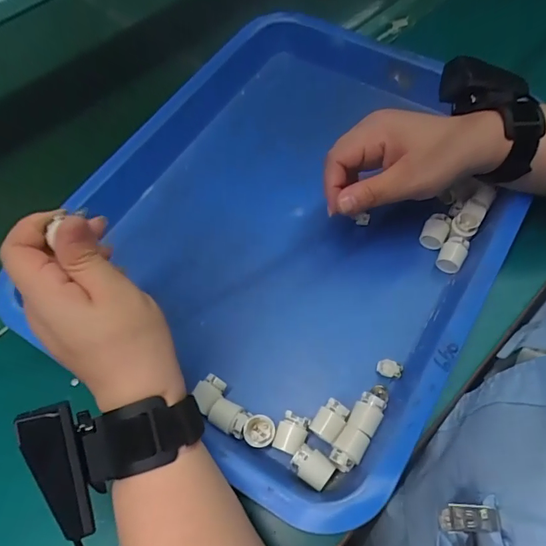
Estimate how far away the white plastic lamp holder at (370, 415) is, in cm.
30.8
